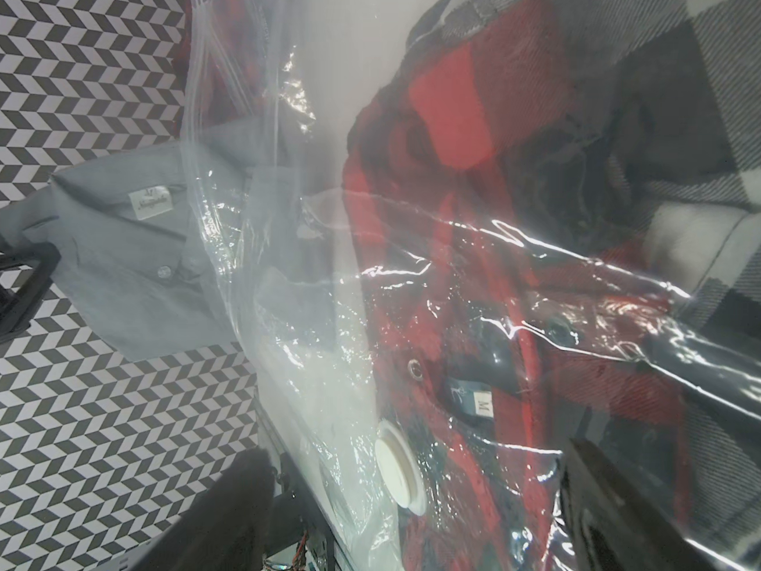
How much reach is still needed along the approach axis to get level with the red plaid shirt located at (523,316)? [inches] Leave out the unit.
2.3
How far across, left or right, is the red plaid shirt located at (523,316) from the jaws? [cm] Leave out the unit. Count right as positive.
+5.2
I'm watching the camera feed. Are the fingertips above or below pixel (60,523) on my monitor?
above
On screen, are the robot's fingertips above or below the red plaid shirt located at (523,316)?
below
